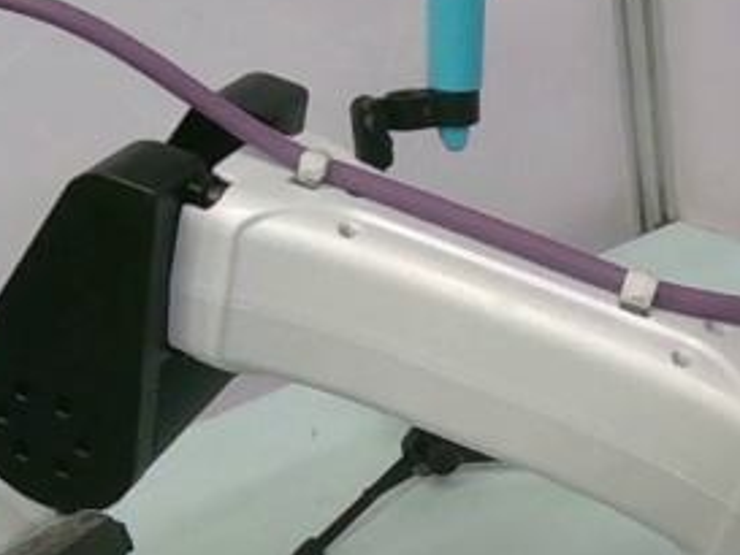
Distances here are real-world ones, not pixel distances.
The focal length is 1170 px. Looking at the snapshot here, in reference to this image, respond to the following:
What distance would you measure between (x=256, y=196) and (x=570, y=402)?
9.9 cm

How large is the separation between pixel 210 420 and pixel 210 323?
0.593 meters

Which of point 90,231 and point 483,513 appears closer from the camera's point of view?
point 90,231

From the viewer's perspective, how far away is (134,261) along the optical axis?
0.306 meters

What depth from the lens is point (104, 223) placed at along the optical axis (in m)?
0.305

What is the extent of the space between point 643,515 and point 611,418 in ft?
0.097

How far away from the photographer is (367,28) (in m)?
0.947

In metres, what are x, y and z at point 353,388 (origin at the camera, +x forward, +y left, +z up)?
(0.316, 0.004, -0.030)

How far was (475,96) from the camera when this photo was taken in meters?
0.673

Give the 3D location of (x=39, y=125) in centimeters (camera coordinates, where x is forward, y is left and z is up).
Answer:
(84.9, 22.8, 10.3)

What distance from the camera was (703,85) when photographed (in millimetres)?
1027

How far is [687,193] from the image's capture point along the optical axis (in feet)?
3.588

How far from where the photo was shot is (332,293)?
307 millimetres

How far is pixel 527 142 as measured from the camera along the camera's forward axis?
3.434ft

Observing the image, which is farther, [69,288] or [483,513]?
[483,513]

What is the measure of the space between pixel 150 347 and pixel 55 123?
0.573 metres

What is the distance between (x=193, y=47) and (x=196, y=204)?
597 millimetres

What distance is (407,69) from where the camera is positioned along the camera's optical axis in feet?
3.195

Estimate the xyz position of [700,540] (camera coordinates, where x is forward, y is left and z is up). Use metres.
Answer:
(0.293, -0.086, -0.068)

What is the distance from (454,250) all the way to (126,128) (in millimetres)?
608
